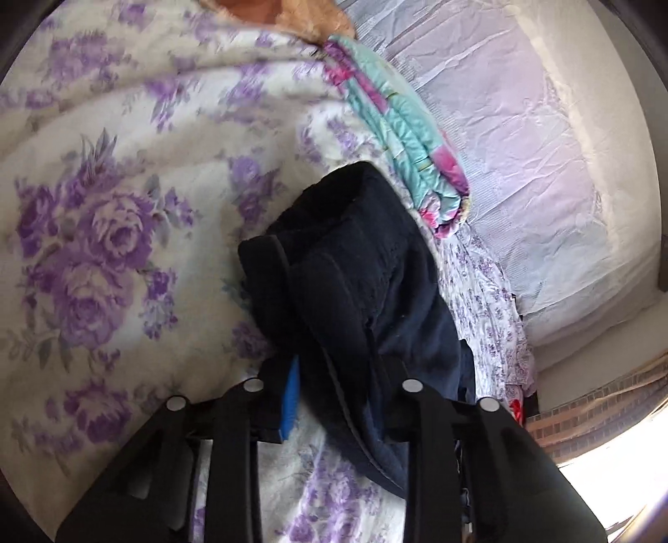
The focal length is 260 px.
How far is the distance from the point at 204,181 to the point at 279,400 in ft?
0.303

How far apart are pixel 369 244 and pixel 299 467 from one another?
0.361 feet

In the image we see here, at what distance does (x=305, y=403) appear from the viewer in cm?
10.2

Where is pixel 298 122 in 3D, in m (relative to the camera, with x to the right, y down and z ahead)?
(-0.027, -0.122, 0.180)

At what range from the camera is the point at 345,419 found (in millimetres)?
96

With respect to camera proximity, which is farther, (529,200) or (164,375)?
(529,200)

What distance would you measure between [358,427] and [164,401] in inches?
2.85

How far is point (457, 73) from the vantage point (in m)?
0.528

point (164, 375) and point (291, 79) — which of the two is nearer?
point (164, 375)

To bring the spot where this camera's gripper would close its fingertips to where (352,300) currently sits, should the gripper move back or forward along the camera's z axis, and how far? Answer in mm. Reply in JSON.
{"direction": "back", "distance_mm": 28}

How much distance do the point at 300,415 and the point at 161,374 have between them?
0.061 metres

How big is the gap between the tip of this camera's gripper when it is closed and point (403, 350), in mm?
62

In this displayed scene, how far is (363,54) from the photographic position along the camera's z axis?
338 mm

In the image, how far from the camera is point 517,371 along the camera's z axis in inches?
33.02

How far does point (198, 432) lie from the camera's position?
0.058 meters

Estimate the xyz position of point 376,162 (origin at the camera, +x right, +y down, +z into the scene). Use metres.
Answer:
(0.065, -0.163, 0.345)

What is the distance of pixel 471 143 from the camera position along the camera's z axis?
25.68 inches

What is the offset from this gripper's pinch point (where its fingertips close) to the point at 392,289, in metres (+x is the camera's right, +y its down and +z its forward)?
(0.035, -0.026, 0.016)

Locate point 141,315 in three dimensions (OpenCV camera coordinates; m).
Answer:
(-0.059, 0.013, 0.063)

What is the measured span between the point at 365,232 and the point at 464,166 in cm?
78.9

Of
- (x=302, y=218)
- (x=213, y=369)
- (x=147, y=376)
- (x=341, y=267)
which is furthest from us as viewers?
(x=302, y=218)

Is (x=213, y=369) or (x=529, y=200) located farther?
(x=529, y=200)

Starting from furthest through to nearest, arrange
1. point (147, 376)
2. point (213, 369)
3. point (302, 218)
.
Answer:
point (302, 218), point (213, 369), point (147, 376)

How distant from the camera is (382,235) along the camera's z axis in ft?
0.446

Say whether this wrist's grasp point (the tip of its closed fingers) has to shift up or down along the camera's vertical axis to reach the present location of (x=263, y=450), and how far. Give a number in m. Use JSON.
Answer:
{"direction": "down", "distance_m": 0.032}

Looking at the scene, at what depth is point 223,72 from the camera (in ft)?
0.380

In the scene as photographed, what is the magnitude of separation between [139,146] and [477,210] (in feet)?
3.036
